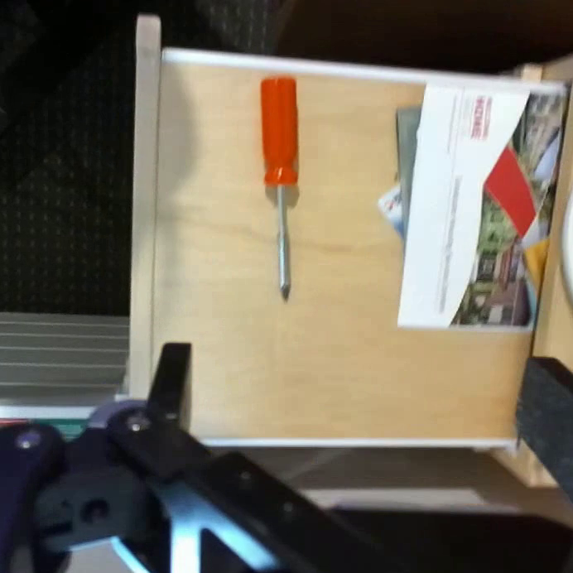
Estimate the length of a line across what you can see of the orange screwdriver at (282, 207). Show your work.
Real span ≈ 19.0 cm
Endpoints: (278, 77), (285, 299)
Apparent span = √((285 - 278)² + (299 - 77)²) = 222 px
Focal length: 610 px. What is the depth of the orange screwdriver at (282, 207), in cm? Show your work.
Depth = focal length · real span / apparent span = 610 · 19.0 / 222 = 52.2 cm
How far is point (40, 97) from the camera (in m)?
1.130
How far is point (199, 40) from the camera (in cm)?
116.6
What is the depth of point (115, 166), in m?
1.203
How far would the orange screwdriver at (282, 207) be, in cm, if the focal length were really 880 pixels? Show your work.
Depth = focal length · real span / apparent span = 880 · 19.0 / 222 = 75.3 cm
